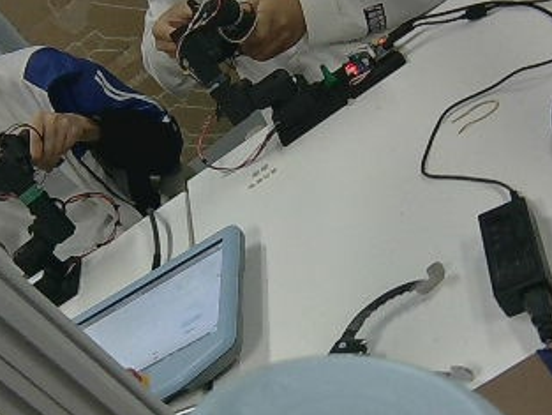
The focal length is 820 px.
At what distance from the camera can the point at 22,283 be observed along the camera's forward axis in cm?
44.5

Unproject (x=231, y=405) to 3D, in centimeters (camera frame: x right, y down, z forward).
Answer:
(-0.7, 3.3, 13.5)

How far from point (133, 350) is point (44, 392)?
0.462m

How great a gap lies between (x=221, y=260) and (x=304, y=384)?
2.648 ft

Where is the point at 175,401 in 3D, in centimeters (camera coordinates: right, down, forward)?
(-10.3, 19.9, 83.5)

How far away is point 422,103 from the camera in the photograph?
994mm

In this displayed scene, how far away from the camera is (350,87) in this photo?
110.0 centimetres

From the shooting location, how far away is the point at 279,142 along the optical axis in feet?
3.727

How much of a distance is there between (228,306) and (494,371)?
0.312m

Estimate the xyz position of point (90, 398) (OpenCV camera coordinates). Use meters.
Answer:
(-0.107, 0.110, 0.471)

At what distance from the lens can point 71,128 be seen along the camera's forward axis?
134.3 centimetres

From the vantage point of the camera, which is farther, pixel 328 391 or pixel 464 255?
pixel 464 255

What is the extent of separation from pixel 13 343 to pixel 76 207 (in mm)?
945

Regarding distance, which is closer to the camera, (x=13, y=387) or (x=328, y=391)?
(x=328, y=391)

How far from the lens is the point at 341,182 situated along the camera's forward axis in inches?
38.38

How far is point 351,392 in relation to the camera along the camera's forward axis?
137 mm

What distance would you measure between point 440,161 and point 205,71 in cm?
38.0

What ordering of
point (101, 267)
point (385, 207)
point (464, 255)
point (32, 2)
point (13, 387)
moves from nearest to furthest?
point (13, 387), point (464, 255), point (385, 207), point (101, 267), point (32, 2)

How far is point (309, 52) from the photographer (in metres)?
1.308

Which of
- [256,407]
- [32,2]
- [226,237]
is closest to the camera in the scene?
[256,407]

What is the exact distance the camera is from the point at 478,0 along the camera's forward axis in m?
1.085

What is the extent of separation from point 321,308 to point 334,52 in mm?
593

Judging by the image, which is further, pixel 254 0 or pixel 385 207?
pixel 254 0
